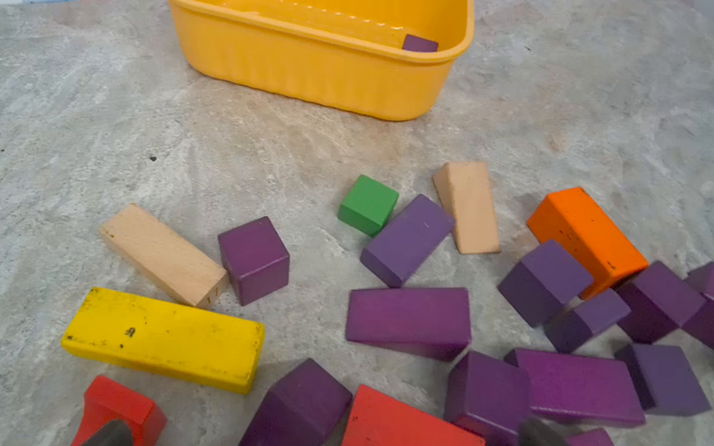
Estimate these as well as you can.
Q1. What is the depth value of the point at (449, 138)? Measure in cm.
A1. roughly 32.5 centimeters

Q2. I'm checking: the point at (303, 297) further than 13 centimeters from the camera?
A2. yes

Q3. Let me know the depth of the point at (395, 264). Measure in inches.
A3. roughly 9.1 inches

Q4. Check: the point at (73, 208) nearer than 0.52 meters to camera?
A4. yes

